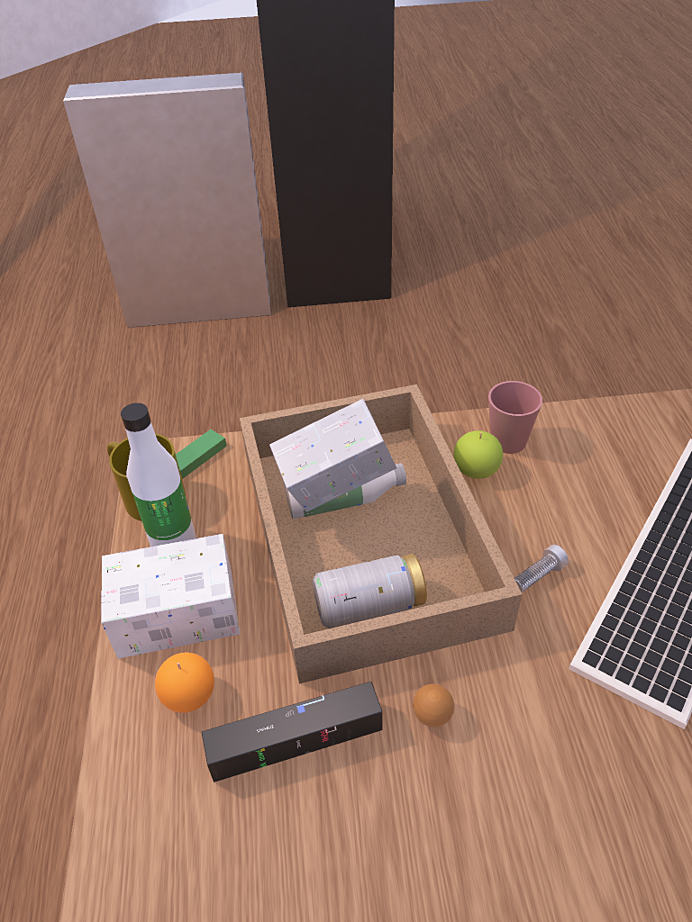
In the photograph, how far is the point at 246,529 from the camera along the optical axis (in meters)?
1.042

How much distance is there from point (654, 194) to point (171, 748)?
284.1cm

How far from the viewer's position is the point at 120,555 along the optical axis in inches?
36.22

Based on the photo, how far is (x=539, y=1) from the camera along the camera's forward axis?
469.8cm

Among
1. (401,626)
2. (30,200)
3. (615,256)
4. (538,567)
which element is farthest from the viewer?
(30,200)

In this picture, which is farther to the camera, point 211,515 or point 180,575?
point 211,515

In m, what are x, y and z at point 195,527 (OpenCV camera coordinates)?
(-0.202, 0.089, 1.048)

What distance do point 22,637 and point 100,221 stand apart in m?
1.176

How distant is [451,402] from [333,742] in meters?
1.438

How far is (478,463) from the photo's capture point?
1.052m

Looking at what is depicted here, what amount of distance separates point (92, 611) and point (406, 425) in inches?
36.54

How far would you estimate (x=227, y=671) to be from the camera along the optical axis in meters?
0.894

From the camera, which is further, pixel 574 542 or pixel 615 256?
pixel 615 256

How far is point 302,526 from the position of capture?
3.409 ft

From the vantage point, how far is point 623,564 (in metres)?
0.967

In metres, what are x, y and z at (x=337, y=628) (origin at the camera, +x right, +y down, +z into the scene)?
(-0.009, 0.181, 0.843)

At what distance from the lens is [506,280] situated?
8.435 feet
